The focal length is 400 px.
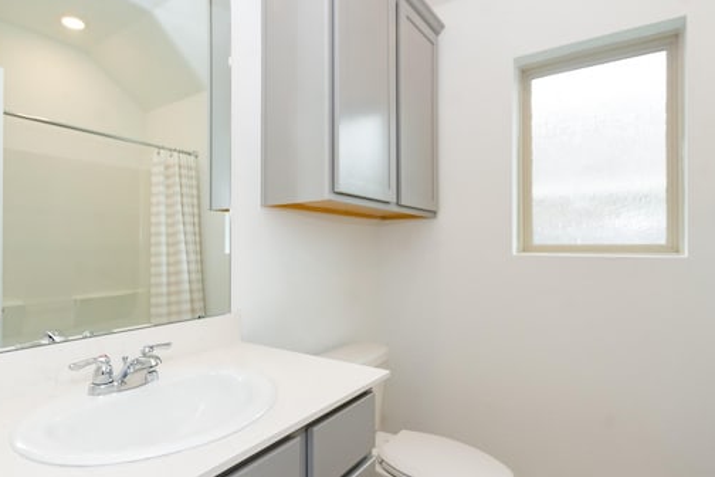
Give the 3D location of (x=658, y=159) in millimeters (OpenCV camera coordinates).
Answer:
(1159, -307, 1659)

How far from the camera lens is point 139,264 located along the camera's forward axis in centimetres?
106

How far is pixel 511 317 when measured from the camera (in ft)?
5.83

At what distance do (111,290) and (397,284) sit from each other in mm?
1370

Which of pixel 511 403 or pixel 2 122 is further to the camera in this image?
pixel 511 403

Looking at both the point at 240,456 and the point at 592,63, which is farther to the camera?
the point at 592,63

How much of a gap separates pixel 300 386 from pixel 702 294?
1.43 metres

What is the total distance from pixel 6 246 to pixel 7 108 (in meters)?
0.31

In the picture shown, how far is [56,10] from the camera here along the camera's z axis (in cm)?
91

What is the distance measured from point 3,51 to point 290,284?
1.09 metres

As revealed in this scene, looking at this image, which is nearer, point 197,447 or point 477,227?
point 197,447

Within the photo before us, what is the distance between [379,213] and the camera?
71.1 inches

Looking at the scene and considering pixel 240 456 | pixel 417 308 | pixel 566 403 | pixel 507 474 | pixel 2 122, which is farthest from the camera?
pixel 417 308

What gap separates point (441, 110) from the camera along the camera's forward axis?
6.32 feet

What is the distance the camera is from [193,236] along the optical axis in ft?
4.01

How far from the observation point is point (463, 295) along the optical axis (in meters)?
1.88

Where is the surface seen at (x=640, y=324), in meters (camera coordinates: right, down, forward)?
(1.03, 0.32, 1.57)

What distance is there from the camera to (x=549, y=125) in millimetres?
1847

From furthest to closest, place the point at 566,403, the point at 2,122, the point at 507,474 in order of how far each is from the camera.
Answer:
the point at 566,403
the point at 507,474
the point at 2,122

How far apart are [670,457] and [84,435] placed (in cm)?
186

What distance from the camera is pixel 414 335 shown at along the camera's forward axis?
2.00 metres

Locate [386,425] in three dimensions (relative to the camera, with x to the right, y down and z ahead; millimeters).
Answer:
(140, 966, 2085)

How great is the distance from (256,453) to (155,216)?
0.74 metres
